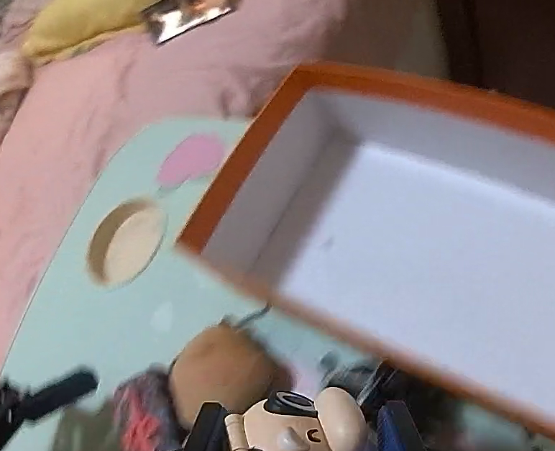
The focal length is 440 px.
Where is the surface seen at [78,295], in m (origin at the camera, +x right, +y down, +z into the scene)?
(-0.147, 0.047, 0.300)

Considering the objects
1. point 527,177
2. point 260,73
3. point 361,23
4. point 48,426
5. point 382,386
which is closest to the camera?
point 382,386

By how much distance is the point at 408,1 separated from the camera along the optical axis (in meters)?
0.780

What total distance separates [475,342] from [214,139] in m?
0.229

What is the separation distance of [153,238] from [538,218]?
24.6 cm

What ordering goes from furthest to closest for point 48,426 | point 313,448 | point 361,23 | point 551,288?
point 361,23 > point 48,426 > point 551,288 > point 313,448

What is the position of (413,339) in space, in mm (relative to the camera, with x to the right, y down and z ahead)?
(68, 56, 209)

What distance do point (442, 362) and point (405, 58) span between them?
0.815 metres

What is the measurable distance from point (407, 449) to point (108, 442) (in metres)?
0.217

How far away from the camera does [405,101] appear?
0.228m

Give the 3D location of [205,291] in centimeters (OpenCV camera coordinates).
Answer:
(-4.4, 3.9, 26.4)

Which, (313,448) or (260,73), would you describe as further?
(260,73)

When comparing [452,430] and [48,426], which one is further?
[48,426]

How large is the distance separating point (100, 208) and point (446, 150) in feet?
0.847

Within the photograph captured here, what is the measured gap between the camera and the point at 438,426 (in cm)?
18.5

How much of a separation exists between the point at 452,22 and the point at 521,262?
0.732 meters

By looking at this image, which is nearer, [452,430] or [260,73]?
[452,430]

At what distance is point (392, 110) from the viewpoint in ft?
0.788

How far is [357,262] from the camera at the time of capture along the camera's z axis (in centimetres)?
24.0

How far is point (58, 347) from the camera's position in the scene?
11.17 inches

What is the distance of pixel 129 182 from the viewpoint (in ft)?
1.114

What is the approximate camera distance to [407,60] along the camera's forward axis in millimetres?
879

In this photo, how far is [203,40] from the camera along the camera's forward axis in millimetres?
572
